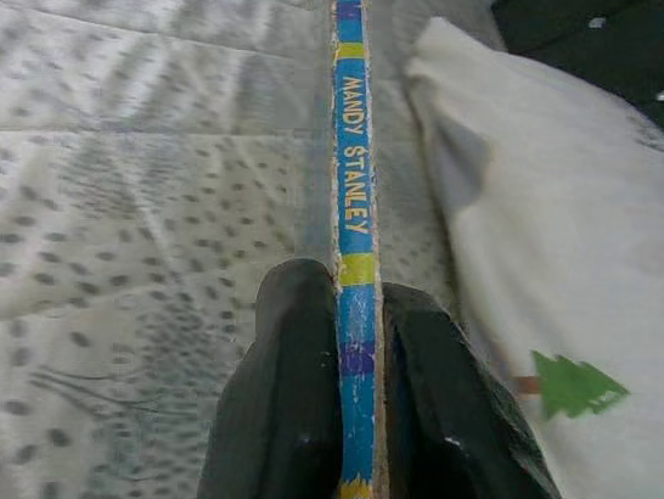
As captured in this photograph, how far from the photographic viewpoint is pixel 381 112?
21.46 inches

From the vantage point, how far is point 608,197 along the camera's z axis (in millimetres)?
358

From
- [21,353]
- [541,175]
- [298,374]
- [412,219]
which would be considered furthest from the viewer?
[412,219]

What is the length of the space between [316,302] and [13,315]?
17.8 cm

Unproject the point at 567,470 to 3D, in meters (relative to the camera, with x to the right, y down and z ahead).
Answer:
(0.121, 0.114, 0.253)

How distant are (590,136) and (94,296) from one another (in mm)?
392

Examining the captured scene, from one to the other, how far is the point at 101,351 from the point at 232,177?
15.3 centimetres

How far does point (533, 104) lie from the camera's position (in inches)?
17.95

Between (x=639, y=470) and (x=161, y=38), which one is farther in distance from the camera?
(x=161, y=38)

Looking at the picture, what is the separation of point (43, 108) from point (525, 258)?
12.18 inches

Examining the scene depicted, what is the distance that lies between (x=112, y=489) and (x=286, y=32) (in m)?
0.450

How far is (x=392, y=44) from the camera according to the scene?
695 mm

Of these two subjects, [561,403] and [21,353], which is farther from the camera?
[561,403]

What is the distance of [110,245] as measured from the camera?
24.2cm

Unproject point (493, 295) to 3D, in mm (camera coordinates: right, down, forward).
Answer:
(110, 31, 339)

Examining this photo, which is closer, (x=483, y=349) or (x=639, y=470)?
(x=639, y=470)

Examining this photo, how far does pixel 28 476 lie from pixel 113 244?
111 millimetres

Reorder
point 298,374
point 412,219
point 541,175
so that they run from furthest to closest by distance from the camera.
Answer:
point 412,219
point 541,175
point 298,374

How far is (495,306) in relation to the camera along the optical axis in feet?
1.094

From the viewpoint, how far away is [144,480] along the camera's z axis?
191 mm

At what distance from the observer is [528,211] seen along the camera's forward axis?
36.2 cm

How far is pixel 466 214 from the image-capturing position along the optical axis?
402 mm

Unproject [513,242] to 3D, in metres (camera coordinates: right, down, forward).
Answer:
(0.128, -0.005, 0.353)
